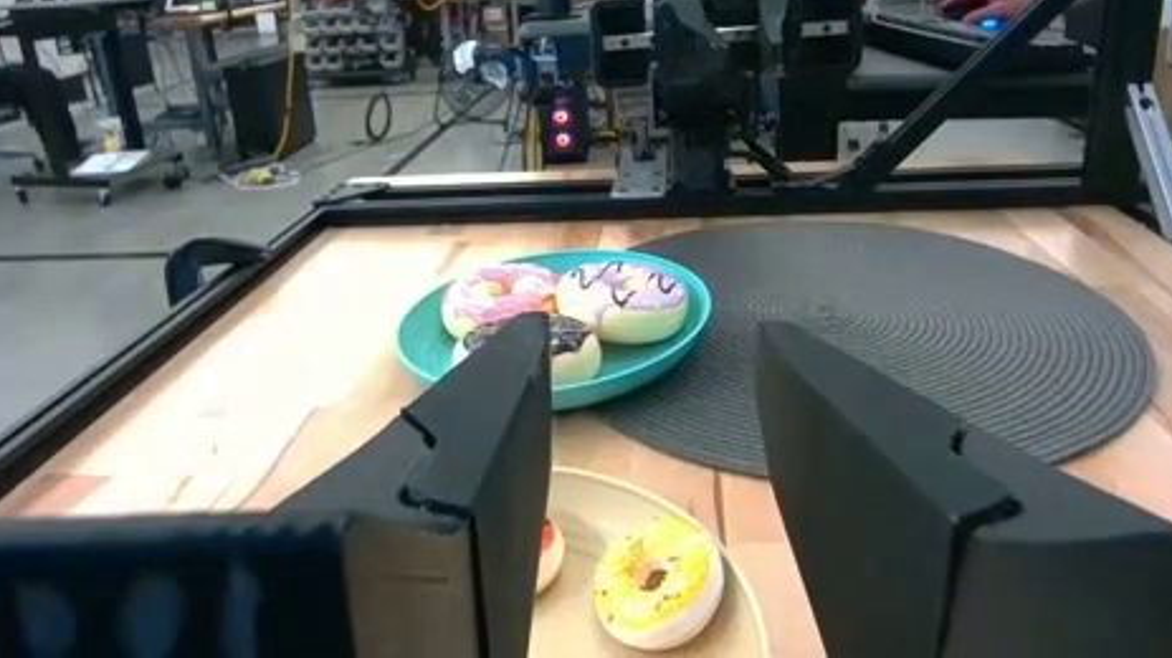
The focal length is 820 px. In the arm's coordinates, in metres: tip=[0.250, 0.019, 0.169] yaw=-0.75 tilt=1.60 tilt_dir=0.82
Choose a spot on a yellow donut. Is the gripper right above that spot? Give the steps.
Yellow donut: pixel (651, 583)
Going straight down, the gripper lands: below the image
Error right in the image ≈ 0.001 m
Error up in the image ≈ 0.134 m
Image right, in the arm's axes = (cos(yaw), sin(yaw)) = (cos(-0.75), sin(-0.75)) = (0.732, -0.682)
Image up, in the arm's axes = (-sin(yaw), cos(yaw)) = (0.682, 0.732)
Move = error right × image right + error up × image up = 0.001 × (0.732, -0.682) + 0.134 × (0.682, 0.732) = (0.092, 0.097) m
Target = tip + move = (0.250, 0.019) + (0.092, 0.097) = (0.342, 0.116) m
Length of the move = √(0.092² + 0.097²) = 0.134 m
Lined up (within 0.02 m)? 0.134 ≥ 0.02, so no
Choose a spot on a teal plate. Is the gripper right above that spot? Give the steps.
Teal plate: pixel (434, 347)
Going straight down, the gripper lands: below the image
Error right in the image ≈ -0.112 m
Error up in the image ≈ 0.327 m
Image right, in the arm's axes = (cos(yaw), sin(yaw)) = (cos(-0.75), sin(-0.75)) = (0.732, -0.682)
Image up, in the arm's axes = (-sin(yaw), cos(yaw)) = (0.682, 0.732)
Move = error right × image right + error up × image up = -0.112 × (0.732, -0.682) + 0.327 × (0.682, 0.732) = (0.141, 0.316) m
Target = tip + move = (0.250, 0.019) + (0.141, 0.316) = (0.391, 0.335) m
Length of the move = √(0.141² + 0.316²) = 0.346 m
Lined up (within 0.02 m)? 0.346 ≥ 0.02, so no
